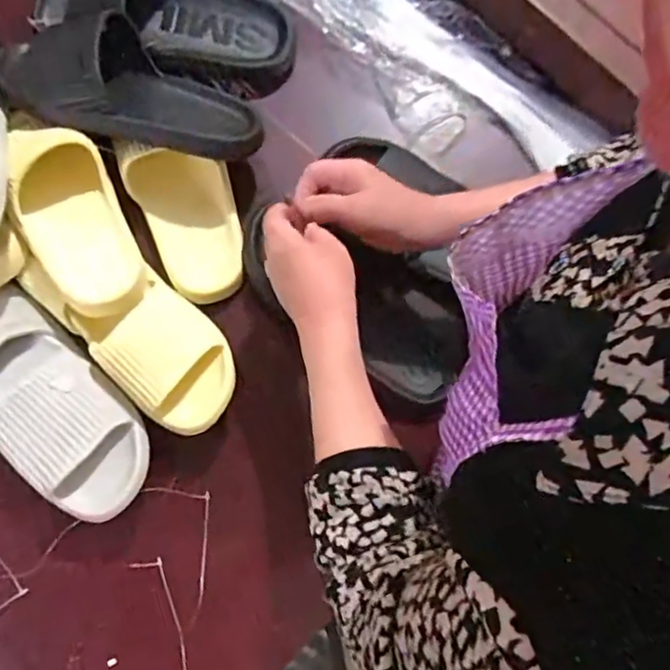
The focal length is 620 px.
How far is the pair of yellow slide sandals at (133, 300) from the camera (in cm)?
59.2
